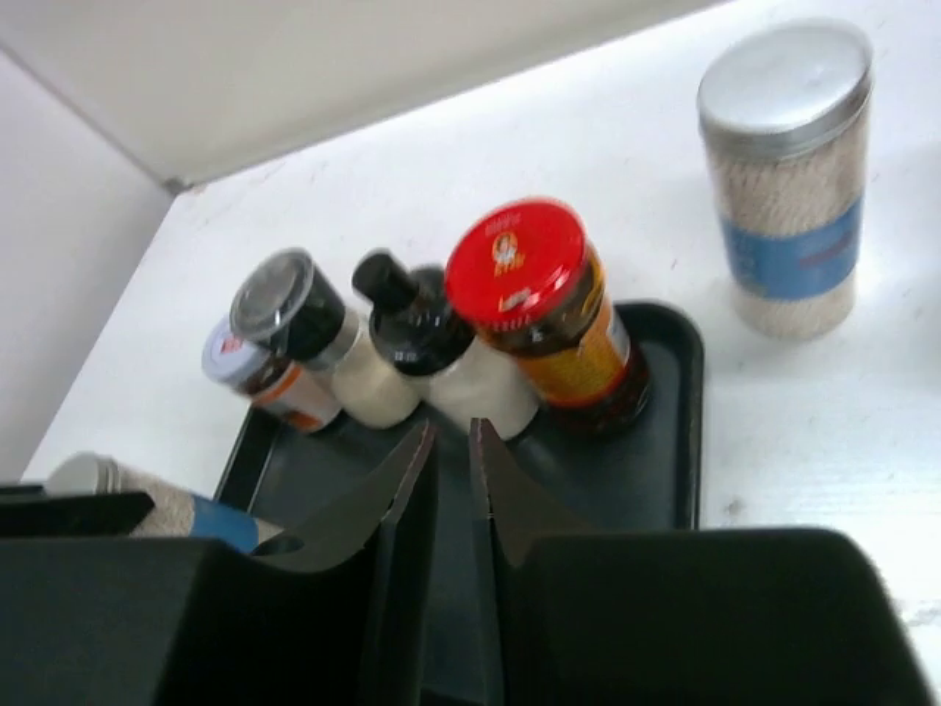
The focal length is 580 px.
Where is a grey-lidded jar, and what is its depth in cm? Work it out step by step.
Position in the image: (785, 96)
Edge pixels: (713, 179), (863, 179)
Apparent size = 863 - 713 = 150 px
Actual size ~ 5.8 cm
Distance = focal length * actual size / apparent size = 580 * 5.8 / 150 = 22.4 cm
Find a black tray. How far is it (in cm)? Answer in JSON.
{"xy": [632, 481], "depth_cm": 31.4}
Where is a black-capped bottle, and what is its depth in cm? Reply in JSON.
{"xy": [465, 378], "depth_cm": 30.7}
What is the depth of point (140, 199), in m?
0.851
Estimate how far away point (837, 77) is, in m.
0.200
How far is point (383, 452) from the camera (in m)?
0.407
